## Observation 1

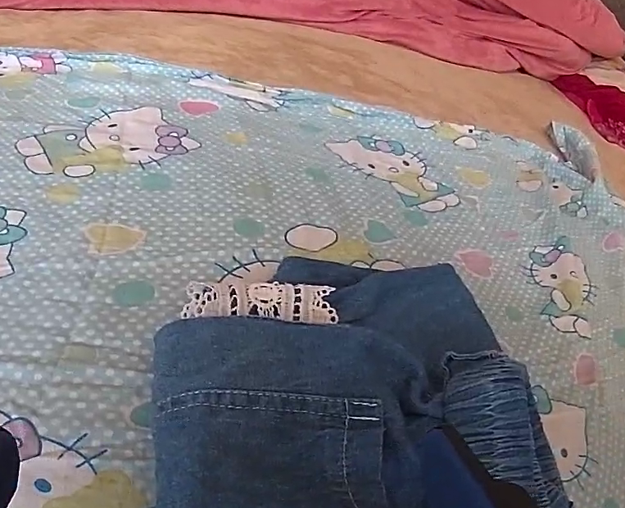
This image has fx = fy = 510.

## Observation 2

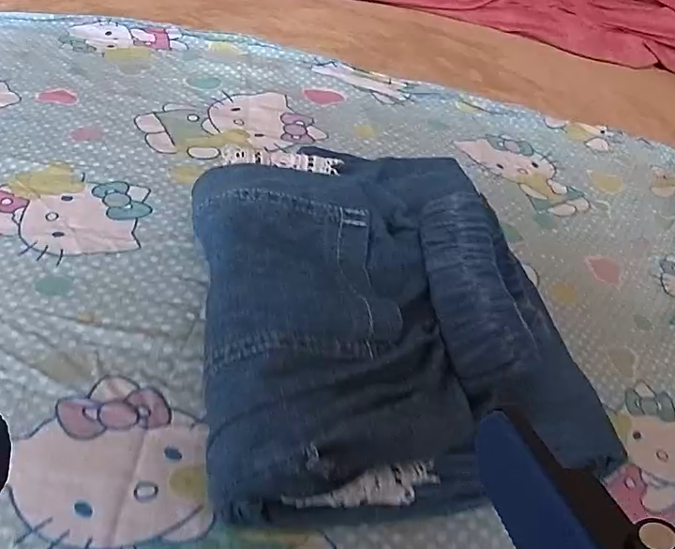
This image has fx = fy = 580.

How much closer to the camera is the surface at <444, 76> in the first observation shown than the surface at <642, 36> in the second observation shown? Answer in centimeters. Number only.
18.2
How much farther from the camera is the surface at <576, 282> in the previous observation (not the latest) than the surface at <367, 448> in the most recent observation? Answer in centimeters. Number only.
20.6
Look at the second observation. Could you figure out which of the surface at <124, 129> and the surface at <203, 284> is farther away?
surface at <124, 129>
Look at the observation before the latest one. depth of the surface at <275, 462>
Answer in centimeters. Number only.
16.3
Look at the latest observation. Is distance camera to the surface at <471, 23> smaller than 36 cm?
no
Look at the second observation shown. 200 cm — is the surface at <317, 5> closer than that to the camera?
yes
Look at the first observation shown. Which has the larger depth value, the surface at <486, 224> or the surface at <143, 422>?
surface at <486, 224>
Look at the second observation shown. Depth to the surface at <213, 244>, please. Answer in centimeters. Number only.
24.8
